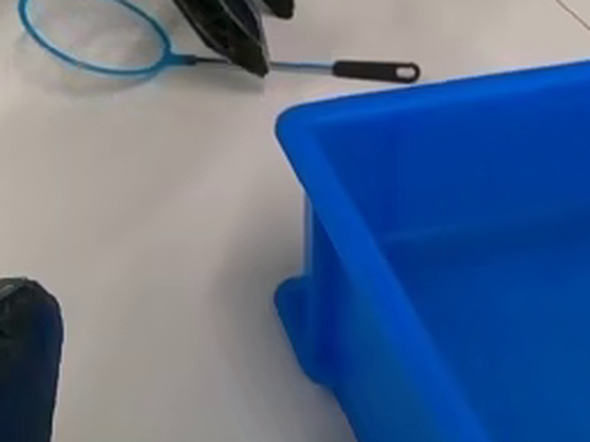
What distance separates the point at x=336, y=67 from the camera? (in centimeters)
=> 42.6cm
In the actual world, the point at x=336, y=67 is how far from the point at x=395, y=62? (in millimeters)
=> 30mm
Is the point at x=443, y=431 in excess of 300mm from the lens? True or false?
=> false
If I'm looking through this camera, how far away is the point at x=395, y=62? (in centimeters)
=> 43.3cm
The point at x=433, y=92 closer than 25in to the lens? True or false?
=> true
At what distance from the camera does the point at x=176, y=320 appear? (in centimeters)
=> 31.7cm
